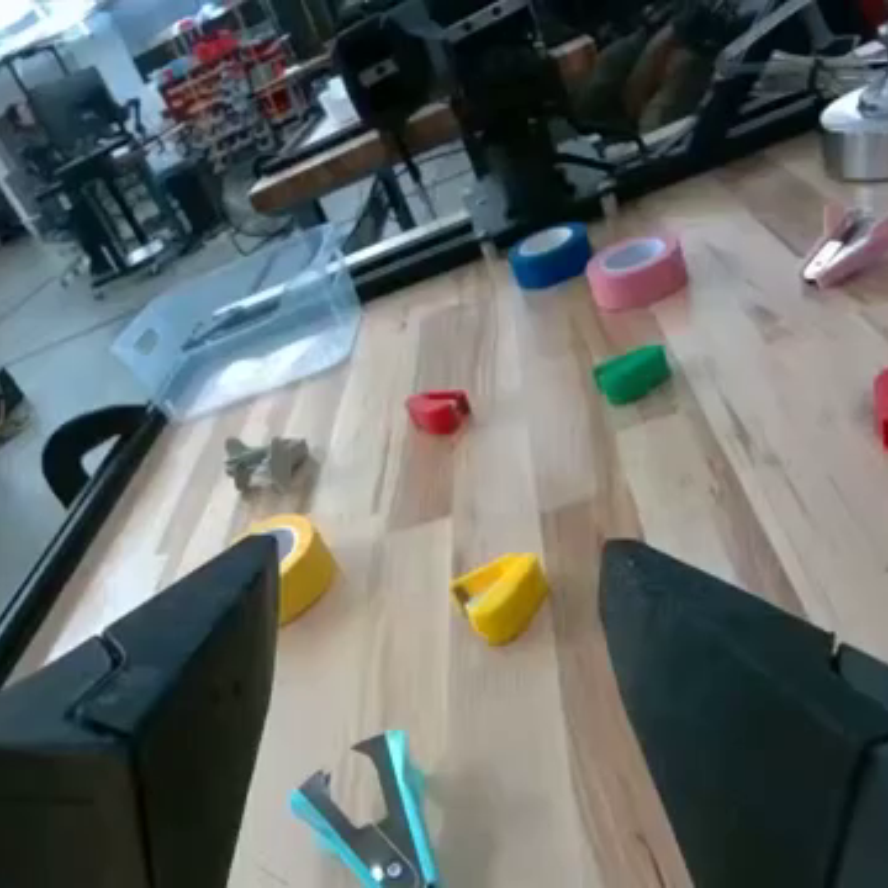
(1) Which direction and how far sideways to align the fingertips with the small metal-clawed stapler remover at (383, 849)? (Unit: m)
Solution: Left: 0.008 metres.
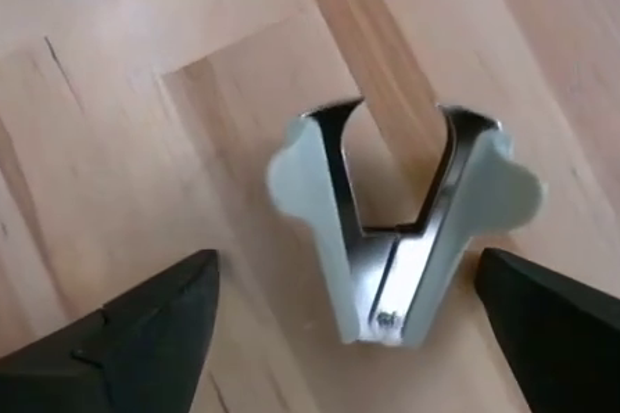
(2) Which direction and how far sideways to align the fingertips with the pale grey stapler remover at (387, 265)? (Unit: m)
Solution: Right: 0.005 metres.
